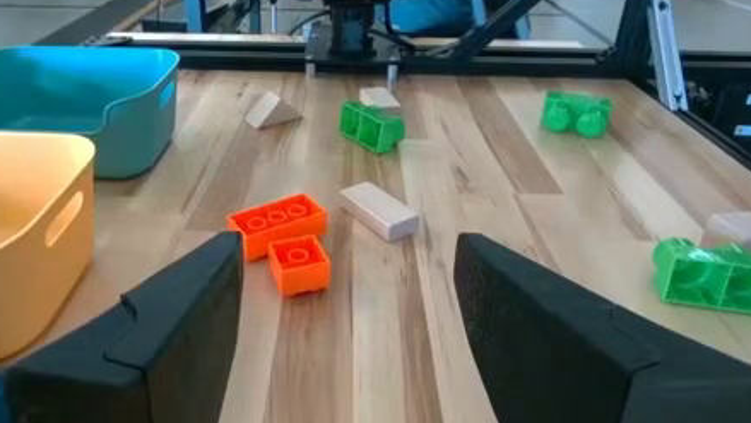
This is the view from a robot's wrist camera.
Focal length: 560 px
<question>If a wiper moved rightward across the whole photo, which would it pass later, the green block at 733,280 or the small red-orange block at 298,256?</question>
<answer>The green block</answer>
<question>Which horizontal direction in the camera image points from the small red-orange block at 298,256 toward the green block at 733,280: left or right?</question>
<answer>Right</answer>
